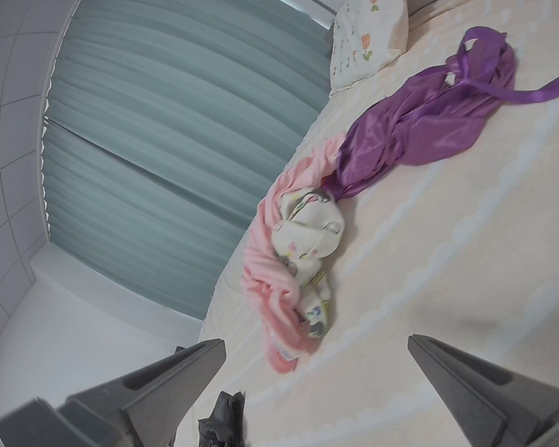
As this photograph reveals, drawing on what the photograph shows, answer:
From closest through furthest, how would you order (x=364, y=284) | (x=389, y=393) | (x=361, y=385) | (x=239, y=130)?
(x=389, y=393) < (x=361, y=385) < (x=364, y=284) < (x=239, y=130)

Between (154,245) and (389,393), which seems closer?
(389,393)

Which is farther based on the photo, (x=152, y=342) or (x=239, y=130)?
(x=152, y=342)

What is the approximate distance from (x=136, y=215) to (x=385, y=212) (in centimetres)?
217.3

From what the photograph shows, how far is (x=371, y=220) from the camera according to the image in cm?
22.7

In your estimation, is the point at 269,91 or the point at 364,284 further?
the point at 269,91

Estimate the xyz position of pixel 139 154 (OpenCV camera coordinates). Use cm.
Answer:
(-116.3, -57.9, 148.2)

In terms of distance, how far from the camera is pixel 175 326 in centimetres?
230.1

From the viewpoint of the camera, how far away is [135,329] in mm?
2016

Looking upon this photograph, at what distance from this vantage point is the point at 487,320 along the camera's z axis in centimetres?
6.9

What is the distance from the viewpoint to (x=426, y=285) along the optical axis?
122 mm

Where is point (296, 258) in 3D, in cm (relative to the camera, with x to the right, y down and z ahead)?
(2.0, 4.2, 24.2)

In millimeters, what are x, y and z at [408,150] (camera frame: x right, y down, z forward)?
(135, -82, 184)

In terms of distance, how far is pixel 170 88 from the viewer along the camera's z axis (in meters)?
1.245

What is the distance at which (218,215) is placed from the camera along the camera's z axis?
5.744ft

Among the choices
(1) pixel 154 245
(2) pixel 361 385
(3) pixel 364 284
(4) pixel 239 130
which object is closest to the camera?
(2) pixel 361 385

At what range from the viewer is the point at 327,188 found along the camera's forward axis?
31.2 centimetres

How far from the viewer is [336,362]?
0.537 ft

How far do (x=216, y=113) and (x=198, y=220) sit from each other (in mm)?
902

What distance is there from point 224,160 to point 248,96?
49.7 cm

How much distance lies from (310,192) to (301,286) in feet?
0.405

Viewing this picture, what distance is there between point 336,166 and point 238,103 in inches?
53.37

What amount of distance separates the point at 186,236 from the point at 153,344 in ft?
4.896
